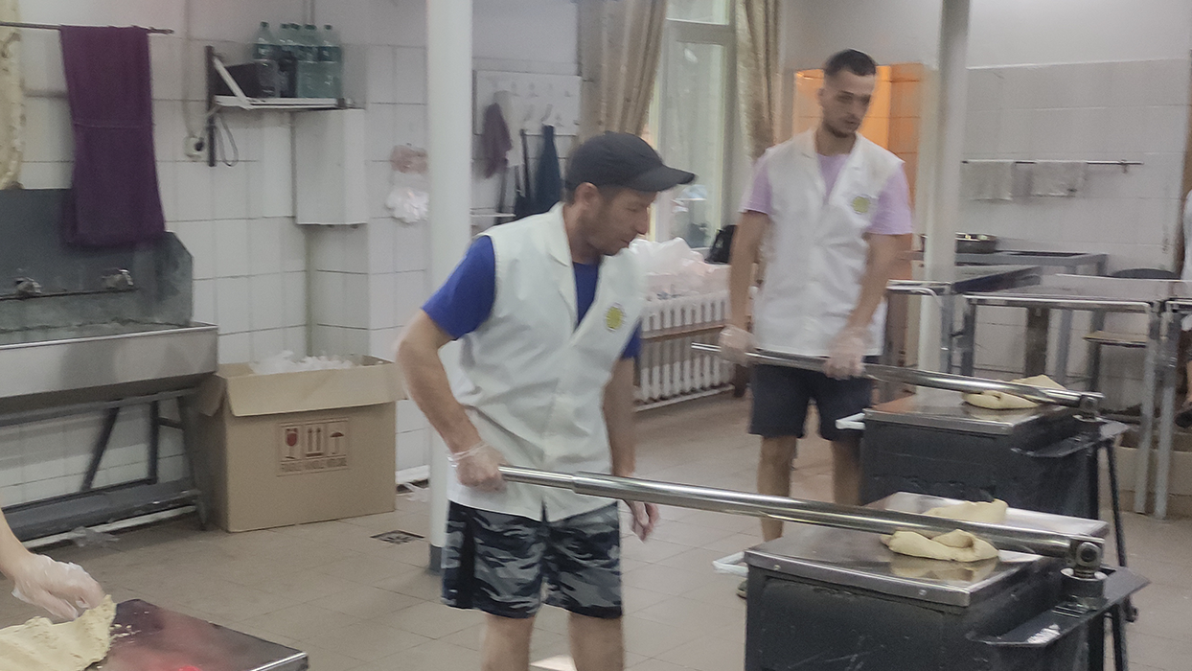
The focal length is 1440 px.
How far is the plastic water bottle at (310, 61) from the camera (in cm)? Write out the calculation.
Endpoints: (306, 24), (310, 97)
True size ≈ 29.6 cm
Size in the image = √((310 - 306)² + (97 - 24)²) = 73 px
Distance from the camera = focal length × true size / size in the image = 1440 × 29.6 / 73 = 583.9 cm
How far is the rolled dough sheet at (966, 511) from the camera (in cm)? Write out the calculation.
Endpoints: (924, 511), (1007, 511)
True size ≈ 15.5 cm
Size in the image = 1007 - 924 = 83 px
Distance from the camera = focal length × true size / size in the image = 1440 × 15.5 / 83 = 268.9 cm
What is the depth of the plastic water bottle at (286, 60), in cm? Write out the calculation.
Endpoints: (290, 22), (284, 97)
True size ≈ 29.8 cm
Size in the image = √((290 - 284)² + (97 - 22)²) = 75 px
Distance from the camera = focal length × true size / size in the image = 1440 × 29.8 / 75 = 572.2 cm
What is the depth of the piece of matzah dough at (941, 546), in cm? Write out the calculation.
Endpoints: (887, 546), (994, 546)
True size ≈ 18.7 cm
Size in the image = 994 - 887 = 107 px
Distance from the camera = focal length × true size / size in the image = 1440 × 18.7 / 107 = 251.7 cm
